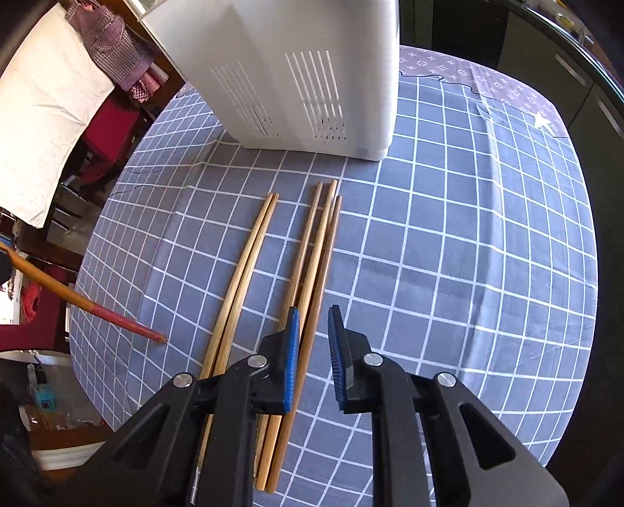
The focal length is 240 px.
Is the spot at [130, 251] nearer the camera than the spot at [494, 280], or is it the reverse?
the spot at [494, 280]
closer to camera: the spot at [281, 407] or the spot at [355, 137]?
the spot at [281, 407]
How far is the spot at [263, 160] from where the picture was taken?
19.3cm
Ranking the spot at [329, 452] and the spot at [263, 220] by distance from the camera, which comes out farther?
the spot at [263, 220]
